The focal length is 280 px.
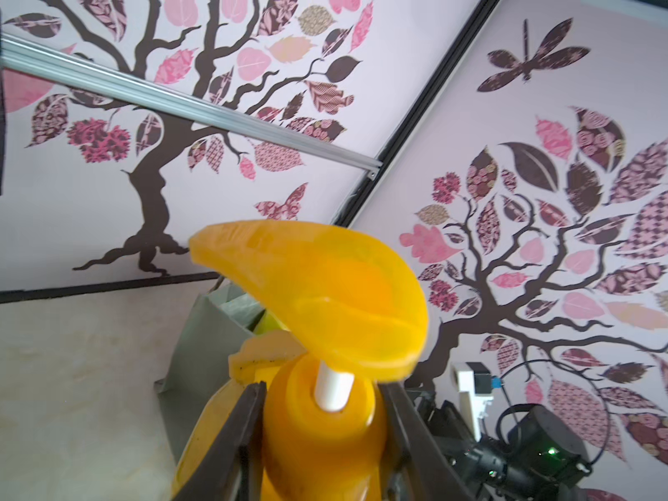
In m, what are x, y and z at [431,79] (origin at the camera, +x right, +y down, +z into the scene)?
(0.279, -0.463, 0.813)

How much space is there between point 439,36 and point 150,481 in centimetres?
105.4

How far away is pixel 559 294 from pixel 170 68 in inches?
35.07

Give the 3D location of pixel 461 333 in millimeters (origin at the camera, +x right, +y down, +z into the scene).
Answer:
(353, 216, 816)

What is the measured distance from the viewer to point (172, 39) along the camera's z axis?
15.81 inches

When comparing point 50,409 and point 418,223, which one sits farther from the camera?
point 418,223

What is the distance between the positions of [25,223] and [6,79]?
0.229 metres

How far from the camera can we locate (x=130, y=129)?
17.84 inches

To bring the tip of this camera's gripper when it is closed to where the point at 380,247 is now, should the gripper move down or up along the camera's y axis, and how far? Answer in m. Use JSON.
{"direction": "up", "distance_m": 0.048}

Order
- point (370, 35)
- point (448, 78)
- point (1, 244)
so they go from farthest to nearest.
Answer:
point (448, 78)
point (370, 35)
point (1, 244)

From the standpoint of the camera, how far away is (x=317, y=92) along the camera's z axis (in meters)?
0.623

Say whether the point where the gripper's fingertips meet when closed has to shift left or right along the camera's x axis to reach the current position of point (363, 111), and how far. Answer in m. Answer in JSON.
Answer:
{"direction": "right", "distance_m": 0.085}

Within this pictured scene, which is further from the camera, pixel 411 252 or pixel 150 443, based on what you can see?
pixel 411 252

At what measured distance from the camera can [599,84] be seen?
608 mm

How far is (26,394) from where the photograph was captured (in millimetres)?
406

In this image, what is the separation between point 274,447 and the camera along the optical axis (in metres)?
0.074

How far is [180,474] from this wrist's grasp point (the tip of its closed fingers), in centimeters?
8.2

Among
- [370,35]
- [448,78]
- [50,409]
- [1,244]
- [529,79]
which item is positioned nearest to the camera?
[50,409]

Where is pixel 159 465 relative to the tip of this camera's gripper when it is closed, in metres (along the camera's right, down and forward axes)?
(-0.276, 0.277, 0.347)

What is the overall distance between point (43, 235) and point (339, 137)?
2.193 feet

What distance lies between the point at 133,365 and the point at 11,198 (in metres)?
0.329

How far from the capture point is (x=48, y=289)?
52.8 cm

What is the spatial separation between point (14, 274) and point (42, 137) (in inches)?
10.75

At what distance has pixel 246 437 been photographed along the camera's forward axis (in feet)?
0.226

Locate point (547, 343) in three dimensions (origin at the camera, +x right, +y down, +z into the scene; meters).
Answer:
(0.495, 0.202, 0.692)

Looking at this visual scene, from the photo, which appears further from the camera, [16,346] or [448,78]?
[448,78]

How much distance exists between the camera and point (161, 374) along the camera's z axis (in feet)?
1.746
